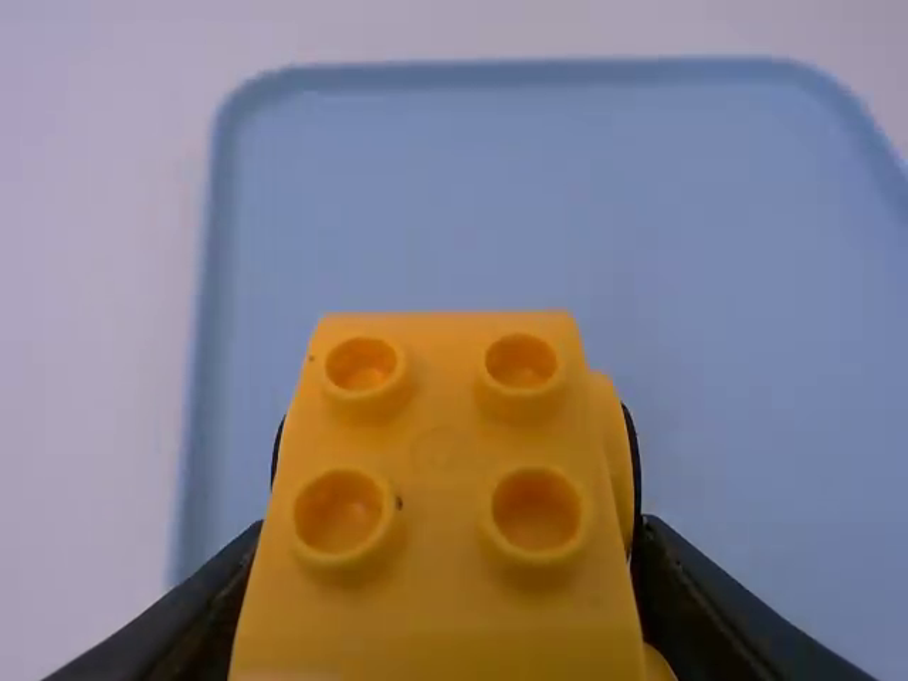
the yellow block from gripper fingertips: 0.03m
